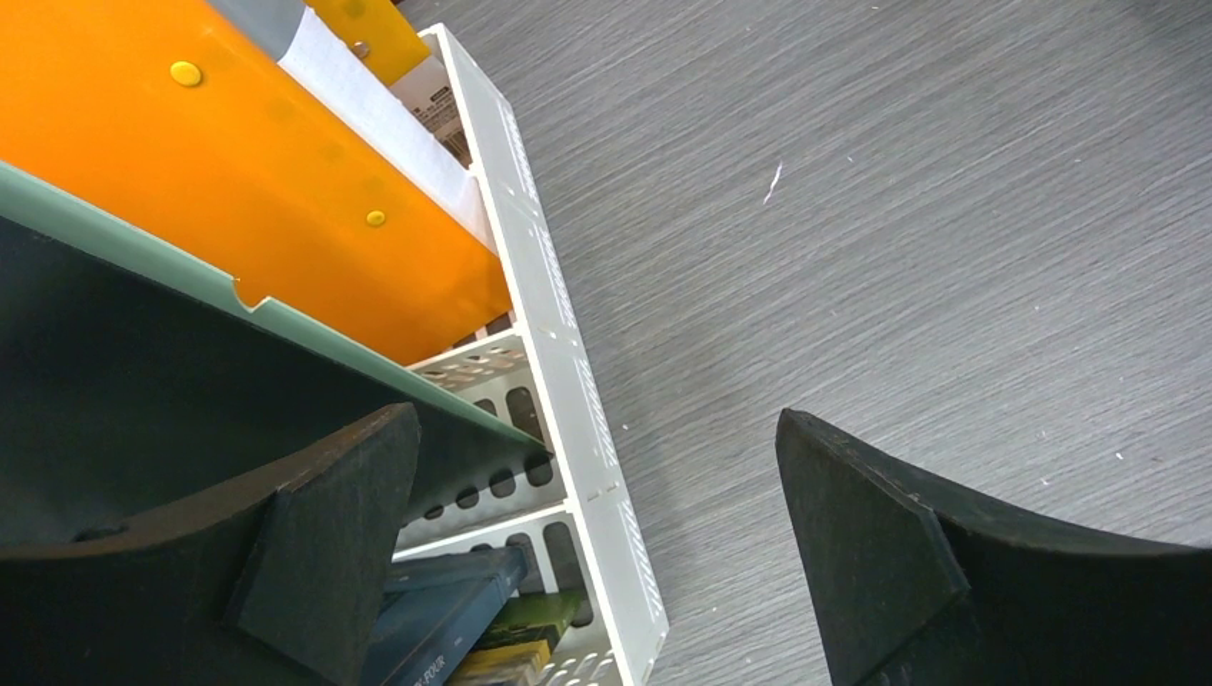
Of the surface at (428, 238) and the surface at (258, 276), the surface at (428, 238) is lower.
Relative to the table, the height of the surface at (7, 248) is 0.26 meters.
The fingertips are 0.20 meters off the table.
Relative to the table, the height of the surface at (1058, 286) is 0.00 meters.
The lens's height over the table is 0.35 meters.
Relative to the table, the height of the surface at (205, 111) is 0.19 meters.
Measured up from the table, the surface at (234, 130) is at 0.18 meters.
